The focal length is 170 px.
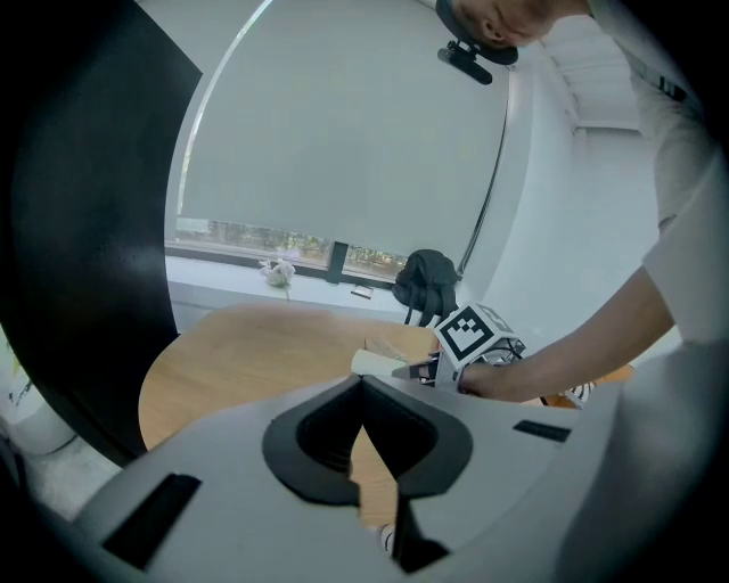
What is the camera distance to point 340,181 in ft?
2.310

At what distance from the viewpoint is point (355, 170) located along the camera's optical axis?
0.696 meters

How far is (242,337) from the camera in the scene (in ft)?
1.053

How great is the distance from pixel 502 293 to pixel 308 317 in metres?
1.299

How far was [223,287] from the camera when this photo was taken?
0.579m

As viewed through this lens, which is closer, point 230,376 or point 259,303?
point 230,376

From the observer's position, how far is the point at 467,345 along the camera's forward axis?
0.176 m

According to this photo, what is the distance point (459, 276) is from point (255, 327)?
1.145 metres

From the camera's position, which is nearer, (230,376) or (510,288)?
(230,376)

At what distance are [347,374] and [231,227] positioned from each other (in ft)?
3.197

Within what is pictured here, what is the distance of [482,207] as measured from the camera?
96.2cm

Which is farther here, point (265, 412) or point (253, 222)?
point (253, 222)

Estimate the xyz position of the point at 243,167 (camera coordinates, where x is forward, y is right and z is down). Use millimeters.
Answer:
(561, -503, -545)

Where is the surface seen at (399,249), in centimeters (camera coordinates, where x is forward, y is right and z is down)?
(93.9, 22.6, -24.5)

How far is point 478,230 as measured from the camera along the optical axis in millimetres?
1024

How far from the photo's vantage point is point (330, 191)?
71.5 cm

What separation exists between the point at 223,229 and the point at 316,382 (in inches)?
38.53

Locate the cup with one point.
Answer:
(375, 362)
